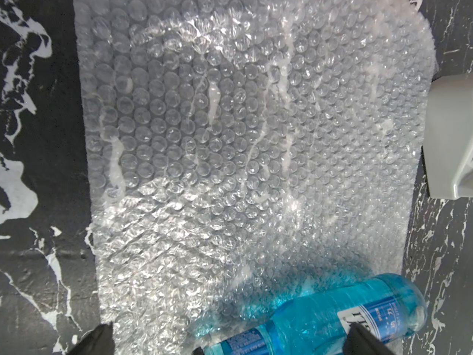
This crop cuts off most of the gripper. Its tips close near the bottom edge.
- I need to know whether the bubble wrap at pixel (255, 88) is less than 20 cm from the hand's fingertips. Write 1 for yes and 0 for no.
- 1
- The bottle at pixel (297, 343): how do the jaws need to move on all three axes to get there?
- To bring the fingertips to the bottle at pixel (297, 343), the gripper must move 4.9 cm right, 8.3 cm down and 5.5 cm forward.
